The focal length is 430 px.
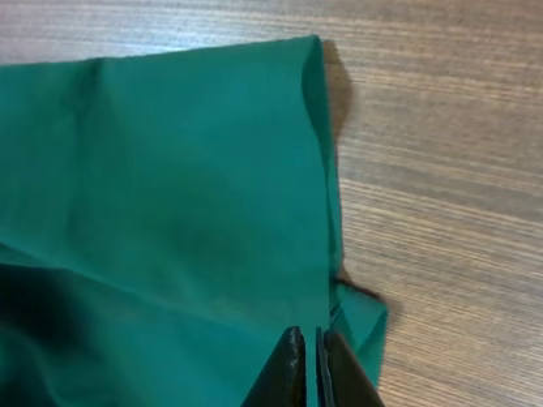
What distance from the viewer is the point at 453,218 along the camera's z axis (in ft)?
0.727

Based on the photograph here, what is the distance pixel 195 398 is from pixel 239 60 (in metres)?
0.215

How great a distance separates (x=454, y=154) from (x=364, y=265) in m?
0.080

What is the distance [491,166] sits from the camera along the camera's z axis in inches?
8.35

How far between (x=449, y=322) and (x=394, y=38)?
0.530ft

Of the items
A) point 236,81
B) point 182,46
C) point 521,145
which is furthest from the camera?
point 182,46

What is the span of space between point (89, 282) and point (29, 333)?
0.058m

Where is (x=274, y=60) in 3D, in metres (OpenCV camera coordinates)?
(0.002, -0.085, 0.250)

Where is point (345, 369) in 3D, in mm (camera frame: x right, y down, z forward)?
(12, 28, 70)

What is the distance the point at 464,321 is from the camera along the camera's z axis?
222mm

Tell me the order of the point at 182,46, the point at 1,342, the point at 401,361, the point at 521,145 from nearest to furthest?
the point at 521,145
the point at 401,361
the point at 182,46
the point at 1,342

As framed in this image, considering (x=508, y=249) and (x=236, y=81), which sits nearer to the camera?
(x=508, y=249)

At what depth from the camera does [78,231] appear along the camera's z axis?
0.283 m

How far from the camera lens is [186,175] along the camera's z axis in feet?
0.914

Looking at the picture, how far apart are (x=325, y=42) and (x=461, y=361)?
0.197 meters

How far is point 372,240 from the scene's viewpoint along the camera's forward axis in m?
0.240

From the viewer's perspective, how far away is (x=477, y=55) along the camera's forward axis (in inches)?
8.34

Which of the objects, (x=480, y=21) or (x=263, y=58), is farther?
(x=263, y=58)

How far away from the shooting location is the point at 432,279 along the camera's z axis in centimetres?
22.8

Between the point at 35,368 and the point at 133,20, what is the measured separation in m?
0.250

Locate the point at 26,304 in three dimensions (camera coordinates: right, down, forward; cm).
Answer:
(-16.8, 7.0, 31.5)

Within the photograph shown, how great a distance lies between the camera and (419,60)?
22.4 cm

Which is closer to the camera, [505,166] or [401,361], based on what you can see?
[505,166]
